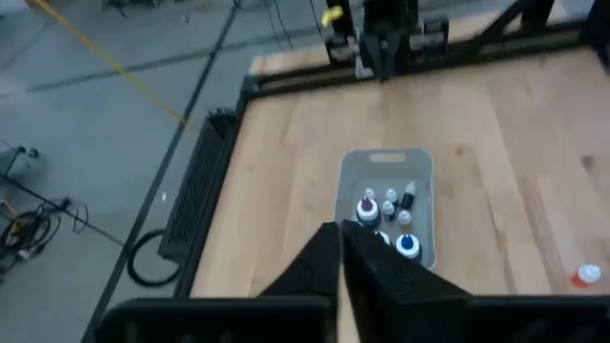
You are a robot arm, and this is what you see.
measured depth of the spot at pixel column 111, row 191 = 2.065 m
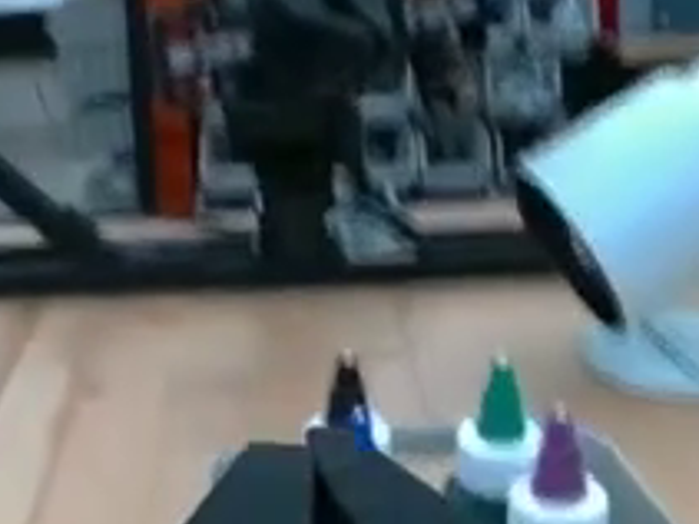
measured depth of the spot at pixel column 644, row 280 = 0.558 m
